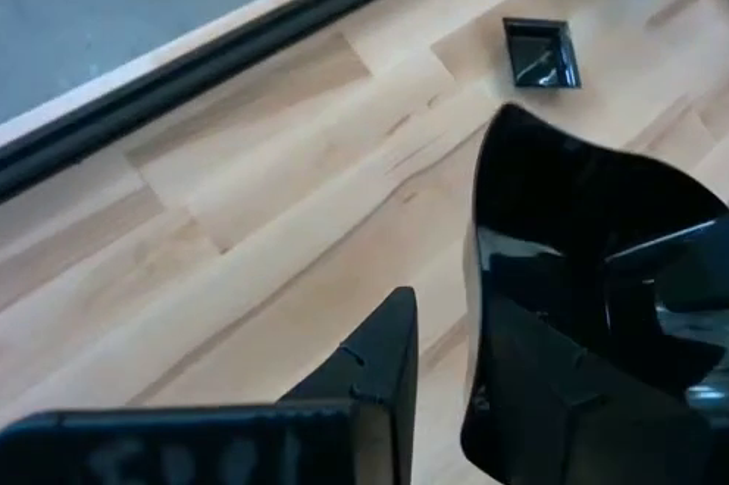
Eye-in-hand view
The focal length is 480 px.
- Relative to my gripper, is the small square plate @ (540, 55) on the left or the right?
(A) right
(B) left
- A
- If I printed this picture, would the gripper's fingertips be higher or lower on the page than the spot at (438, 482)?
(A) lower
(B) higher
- B
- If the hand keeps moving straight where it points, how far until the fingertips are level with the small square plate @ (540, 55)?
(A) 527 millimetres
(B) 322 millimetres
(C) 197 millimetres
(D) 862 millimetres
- B
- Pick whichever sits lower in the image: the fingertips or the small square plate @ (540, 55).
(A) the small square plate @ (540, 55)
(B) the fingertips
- B
